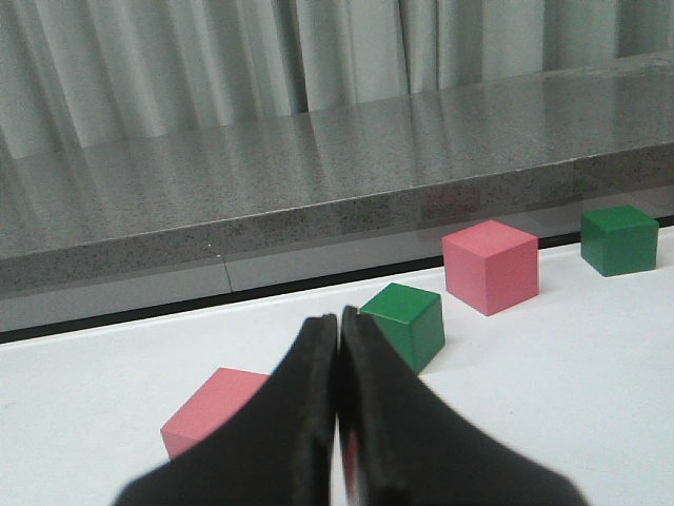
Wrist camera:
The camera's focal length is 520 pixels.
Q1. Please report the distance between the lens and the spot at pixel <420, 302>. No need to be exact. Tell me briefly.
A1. About 0.42 m from the camera.

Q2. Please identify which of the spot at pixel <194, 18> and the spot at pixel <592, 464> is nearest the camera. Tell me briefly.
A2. Pretty sure it's the spot at pixel <592, 464>.

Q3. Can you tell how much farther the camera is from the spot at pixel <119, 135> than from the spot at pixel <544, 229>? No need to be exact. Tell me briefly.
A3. It's 0.58 m farther away.

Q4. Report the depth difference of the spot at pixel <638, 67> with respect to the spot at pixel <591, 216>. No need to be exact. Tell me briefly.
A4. Something like 0.48 m.

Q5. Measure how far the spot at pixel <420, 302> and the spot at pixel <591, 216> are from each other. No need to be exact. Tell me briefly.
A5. Approximately 0.22 m.

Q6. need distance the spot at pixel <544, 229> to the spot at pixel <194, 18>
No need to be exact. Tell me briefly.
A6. Close to 0.83 m.

